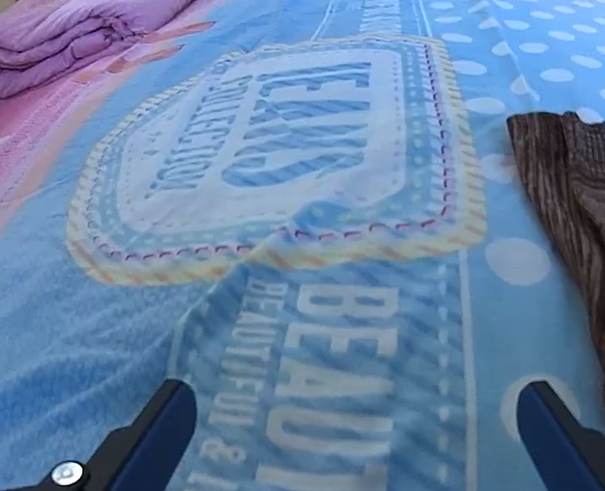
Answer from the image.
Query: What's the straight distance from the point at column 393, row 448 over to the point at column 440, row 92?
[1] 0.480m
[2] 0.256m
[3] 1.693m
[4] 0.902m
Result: 2
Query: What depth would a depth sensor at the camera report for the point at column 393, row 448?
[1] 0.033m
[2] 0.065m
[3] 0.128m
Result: 3
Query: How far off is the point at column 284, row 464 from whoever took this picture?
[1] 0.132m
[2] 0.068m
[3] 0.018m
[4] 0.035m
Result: 1
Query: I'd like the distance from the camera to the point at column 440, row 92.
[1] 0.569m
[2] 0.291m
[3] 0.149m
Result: 2
